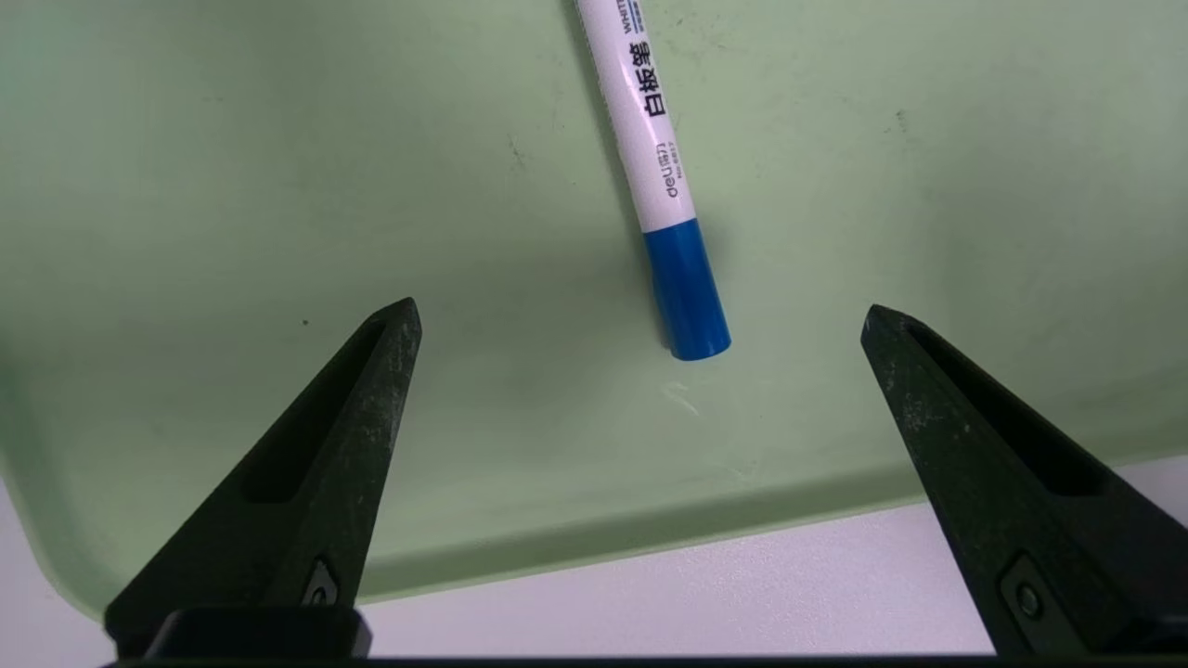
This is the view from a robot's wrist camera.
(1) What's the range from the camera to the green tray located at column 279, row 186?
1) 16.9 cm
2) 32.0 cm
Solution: 1)
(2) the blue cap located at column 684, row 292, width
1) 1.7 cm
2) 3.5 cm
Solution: 1)
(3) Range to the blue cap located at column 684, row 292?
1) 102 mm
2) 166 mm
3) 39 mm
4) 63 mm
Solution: 2)
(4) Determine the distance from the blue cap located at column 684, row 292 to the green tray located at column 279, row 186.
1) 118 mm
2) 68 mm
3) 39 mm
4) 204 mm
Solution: 1)
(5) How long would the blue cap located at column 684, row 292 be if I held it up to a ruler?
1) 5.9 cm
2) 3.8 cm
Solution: 2)
